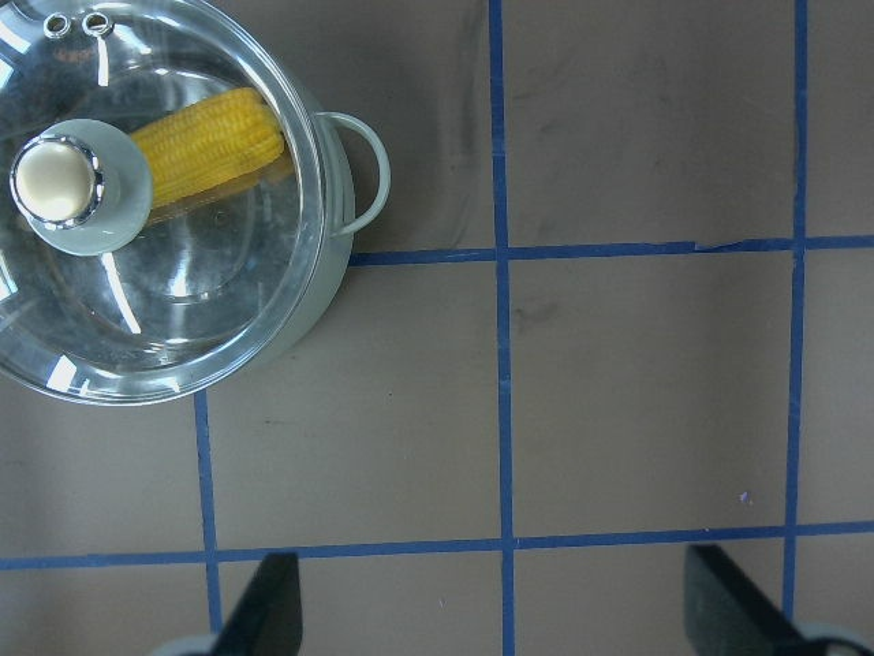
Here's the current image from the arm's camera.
[INFO] end effector lateral offset to the yellow corn at (226, 135): 5.7 in left.
[INFO] remaining gripper advance to the yellow corn at (226, 135): 9.7 in.
[INFO] wrist-cam vertical offset from the gripper's centerline to the yellow corn at (226, 135): 6.1 in up.
